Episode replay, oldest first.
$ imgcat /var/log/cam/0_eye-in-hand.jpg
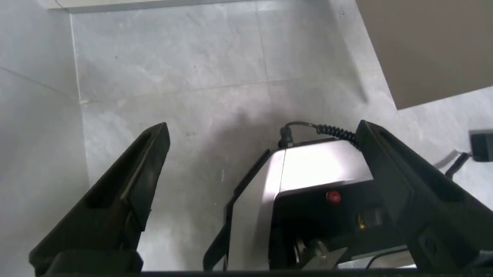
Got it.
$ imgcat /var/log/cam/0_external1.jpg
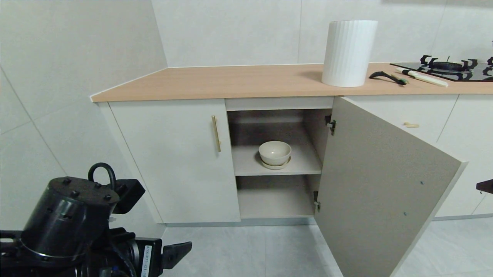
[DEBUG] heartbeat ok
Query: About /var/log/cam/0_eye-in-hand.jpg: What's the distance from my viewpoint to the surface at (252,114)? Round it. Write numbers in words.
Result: eighty centimetres
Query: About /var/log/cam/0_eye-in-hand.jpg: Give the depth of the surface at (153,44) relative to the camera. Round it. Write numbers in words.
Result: seventy-seven centimetres
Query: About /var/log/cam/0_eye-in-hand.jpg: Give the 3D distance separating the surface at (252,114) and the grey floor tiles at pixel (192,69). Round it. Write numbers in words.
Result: twenty-three centimetres
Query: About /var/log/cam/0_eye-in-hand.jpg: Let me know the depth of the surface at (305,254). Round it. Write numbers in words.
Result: fifty-one centimetres
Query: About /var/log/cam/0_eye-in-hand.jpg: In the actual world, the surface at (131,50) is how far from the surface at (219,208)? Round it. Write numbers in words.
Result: fifty-five centimetres
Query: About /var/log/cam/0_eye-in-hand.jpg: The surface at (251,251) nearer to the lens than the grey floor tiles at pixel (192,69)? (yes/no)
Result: yes
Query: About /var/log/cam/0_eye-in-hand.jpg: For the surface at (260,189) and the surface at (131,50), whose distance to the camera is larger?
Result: the surface at (131,50)
